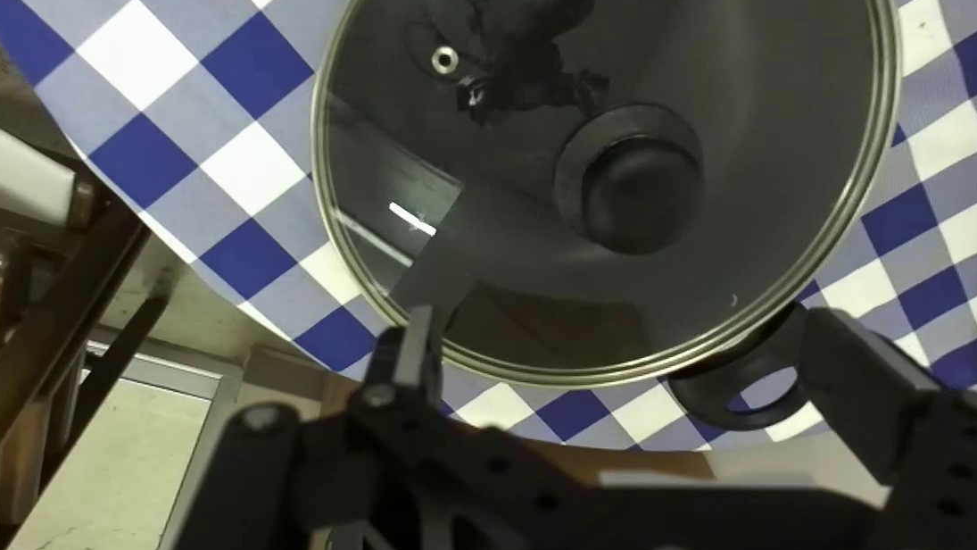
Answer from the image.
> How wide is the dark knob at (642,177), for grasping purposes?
It measures about 42 millimeters.
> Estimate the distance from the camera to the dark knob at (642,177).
The camera is 232 millimeters from the dark knob at (642,177).
